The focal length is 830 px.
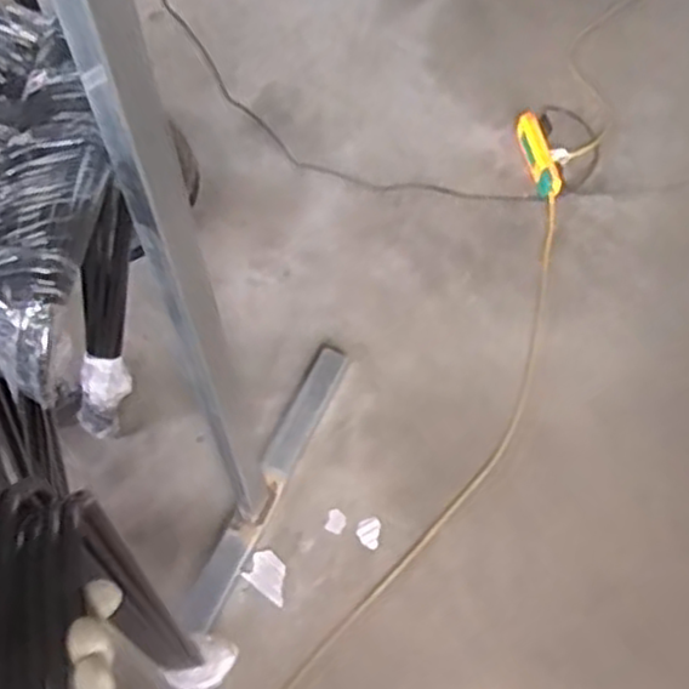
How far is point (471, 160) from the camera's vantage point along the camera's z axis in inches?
69.32

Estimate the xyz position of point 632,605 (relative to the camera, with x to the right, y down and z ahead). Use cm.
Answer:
(44.3, 40.3, 126.3)

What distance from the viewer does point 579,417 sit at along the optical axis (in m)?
1.44

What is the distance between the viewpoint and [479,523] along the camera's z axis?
135.5 cm

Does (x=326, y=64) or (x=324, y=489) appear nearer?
(x=324, y=489)

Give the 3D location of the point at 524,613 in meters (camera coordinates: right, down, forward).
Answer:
(0.277, 0.414, 1.256)

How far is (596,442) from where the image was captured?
140.5cm

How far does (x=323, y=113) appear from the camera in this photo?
1839mm

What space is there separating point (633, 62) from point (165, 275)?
140.1cm

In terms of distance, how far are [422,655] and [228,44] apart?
1348 mm

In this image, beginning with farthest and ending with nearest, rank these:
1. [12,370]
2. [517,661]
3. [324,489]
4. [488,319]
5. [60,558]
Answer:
1. [488,319]
2. [324,489]
3. [517,661]
4. [12,370]
5. [60,558]

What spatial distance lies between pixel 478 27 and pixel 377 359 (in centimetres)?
82.4

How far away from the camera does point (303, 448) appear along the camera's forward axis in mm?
1437

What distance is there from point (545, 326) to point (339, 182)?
1.668ft

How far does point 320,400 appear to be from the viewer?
1453mm

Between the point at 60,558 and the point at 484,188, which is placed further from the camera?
the point at 484,188

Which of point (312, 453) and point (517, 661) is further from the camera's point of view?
point (312, 453)

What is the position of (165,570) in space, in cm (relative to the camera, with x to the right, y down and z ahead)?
(-28.9, 36.6, 131.0)

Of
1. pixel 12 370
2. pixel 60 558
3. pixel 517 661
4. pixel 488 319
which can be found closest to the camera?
pixel 60 558

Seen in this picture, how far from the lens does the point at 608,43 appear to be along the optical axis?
1878mm

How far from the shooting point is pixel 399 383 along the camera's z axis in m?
1.52

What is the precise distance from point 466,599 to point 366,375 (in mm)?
455

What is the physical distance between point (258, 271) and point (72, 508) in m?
1.23
